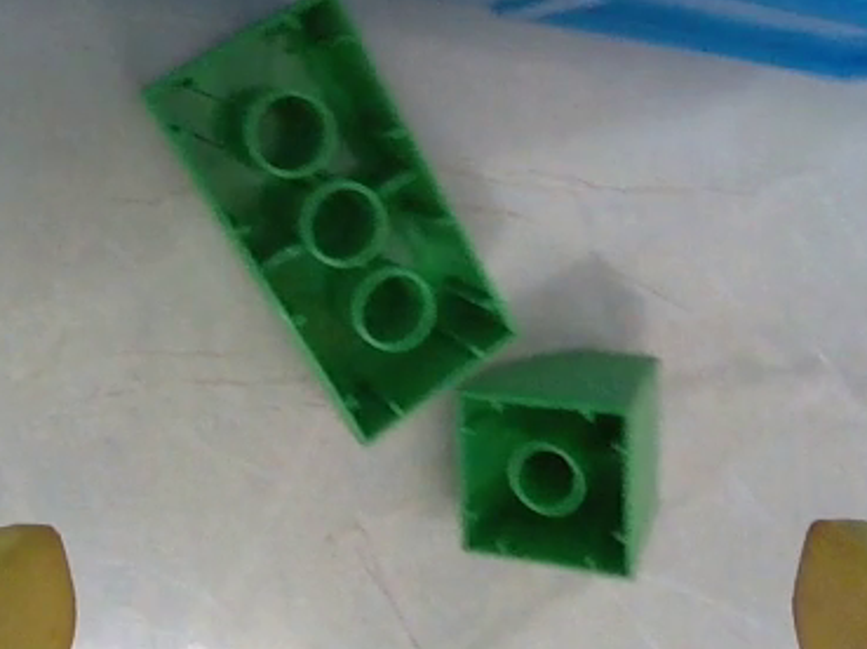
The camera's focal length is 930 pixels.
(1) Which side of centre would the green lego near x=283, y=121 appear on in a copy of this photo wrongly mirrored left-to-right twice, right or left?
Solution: left
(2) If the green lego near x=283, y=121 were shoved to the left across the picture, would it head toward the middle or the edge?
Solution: the edge
